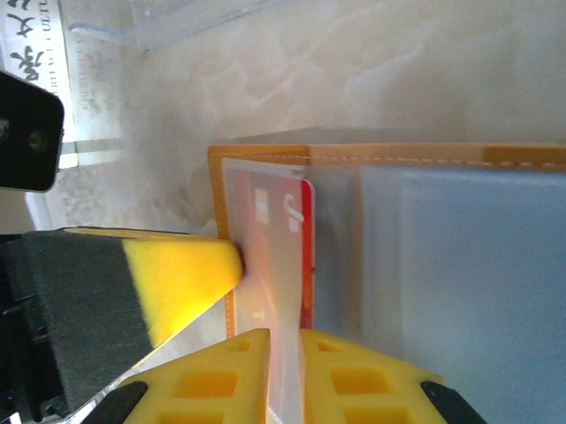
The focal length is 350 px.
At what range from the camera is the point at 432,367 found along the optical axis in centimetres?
8.3

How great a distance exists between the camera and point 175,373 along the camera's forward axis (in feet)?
0.220

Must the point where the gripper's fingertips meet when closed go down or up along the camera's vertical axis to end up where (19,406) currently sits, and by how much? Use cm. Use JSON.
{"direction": "down", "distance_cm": 2.7}

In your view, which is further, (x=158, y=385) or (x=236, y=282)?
(x=236, y=282)

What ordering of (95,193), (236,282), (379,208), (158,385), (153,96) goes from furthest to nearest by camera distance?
(95,193) > (153,96) > (236,282) > (379,208) > (158,385)

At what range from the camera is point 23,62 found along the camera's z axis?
255 millimetres

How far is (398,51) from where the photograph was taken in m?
0.075

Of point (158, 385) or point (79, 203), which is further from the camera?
point (79, 203)

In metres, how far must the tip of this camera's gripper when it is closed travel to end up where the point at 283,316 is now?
0.021

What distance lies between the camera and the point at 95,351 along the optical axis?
10.6cm

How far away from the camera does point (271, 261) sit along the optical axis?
115 millimetres

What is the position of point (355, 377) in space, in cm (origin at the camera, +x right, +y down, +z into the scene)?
(1.5, 3.3, 7.1)

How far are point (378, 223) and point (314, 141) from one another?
3.0 cm

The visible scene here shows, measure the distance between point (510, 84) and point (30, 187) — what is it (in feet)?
0.556

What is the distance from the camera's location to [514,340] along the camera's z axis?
0.067 meters

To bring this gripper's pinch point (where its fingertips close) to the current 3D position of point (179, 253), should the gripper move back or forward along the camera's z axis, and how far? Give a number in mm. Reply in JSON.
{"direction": "forward", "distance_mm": 21}

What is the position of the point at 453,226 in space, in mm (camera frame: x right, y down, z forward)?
(36, 2, 73)

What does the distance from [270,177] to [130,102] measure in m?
0.128

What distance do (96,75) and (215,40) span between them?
147 mm

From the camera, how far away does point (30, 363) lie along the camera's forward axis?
117mm

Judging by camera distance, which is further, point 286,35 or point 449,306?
point 286,35

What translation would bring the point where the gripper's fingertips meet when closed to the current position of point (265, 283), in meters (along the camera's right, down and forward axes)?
(-0.007, -0.012, 0.028)

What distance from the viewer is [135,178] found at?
21.4 cm

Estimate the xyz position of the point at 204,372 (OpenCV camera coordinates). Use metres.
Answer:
(-0.016, 0.032, 0.070)

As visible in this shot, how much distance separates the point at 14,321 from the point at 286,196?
0.327 feet

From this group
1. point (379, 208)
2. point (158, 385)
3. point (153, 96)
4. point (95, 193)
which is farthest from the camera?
point (95, 193)

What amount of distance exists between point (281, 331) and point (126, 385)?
0.062 m
